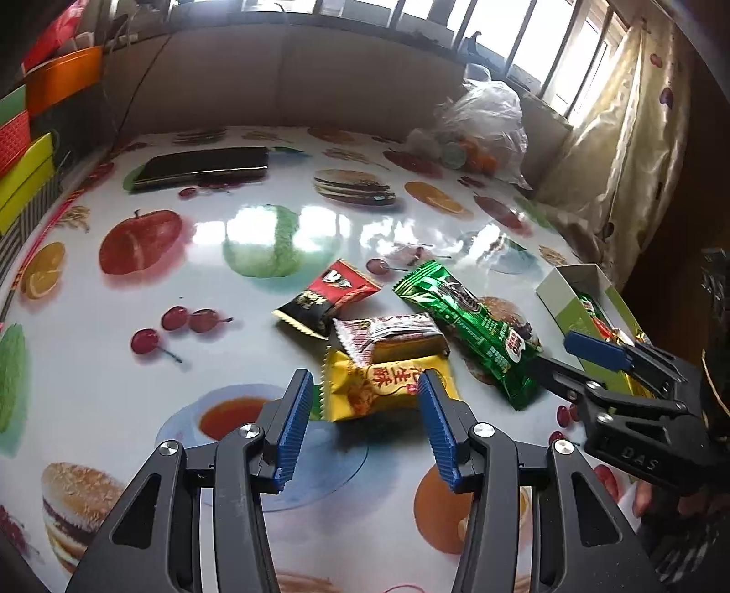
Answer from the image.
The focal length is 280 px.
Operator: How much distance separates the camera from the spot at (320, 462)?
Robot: Roughly 0.120 meters from the viewpoint.
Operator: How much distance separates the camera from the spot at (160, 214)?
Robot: Roughly 0.197 meters from the viewpoint.
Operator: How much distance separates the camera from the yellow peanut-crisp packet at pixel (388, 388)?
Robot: Roughly 0.134 meters from the viewpoint.
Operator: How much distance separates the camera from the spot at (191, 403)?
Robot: Roughly 0.120 meters from the viewpoint.
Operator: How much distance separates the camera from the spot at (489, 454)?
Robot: Roughly 0.065 meters from the viewpoint.
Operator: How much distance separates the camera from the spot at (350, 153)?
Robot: Roughly 0.359 meters from the viewpoint.
